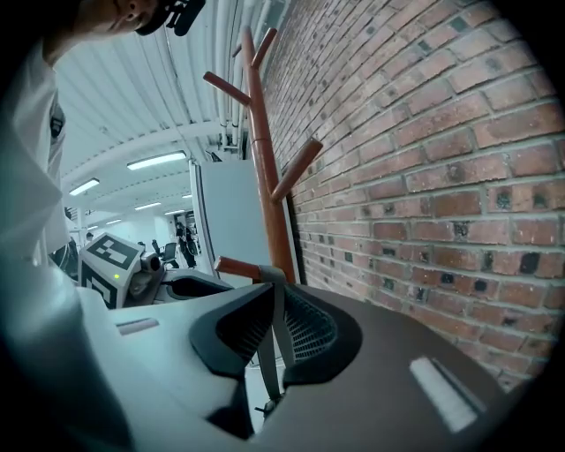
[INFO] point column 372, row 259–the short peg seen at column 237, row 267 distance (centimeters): 43.0
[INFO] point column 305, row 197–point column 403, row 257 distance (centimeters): 54.5
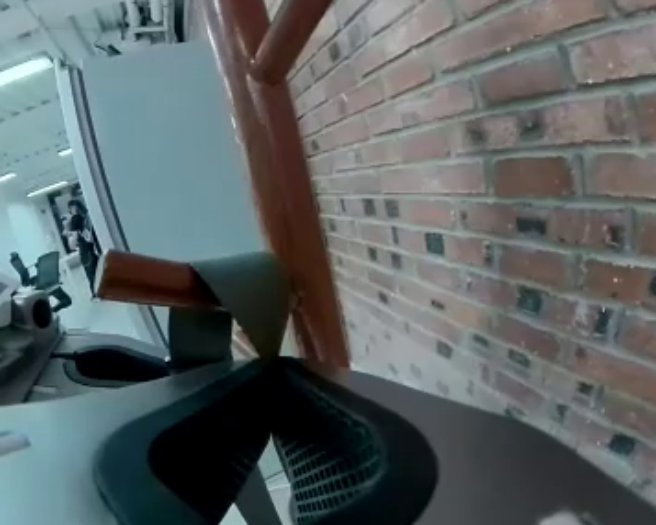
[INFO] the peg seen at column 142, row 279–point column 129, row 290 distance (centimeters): 0.7
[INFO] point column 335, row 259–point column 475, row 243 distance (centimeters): 50.2
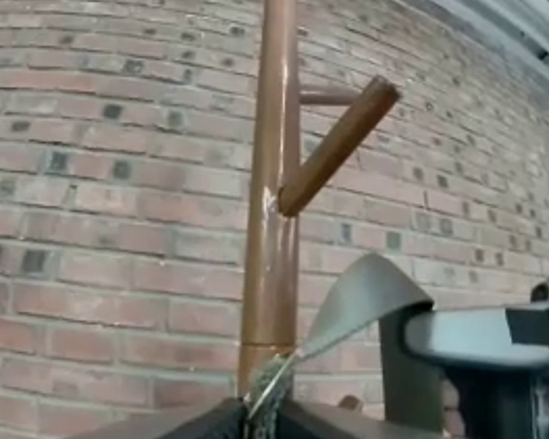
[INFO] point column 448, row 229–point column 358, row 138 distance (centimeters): 64.8
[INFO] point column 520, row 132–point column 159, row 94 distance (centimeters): 122.6
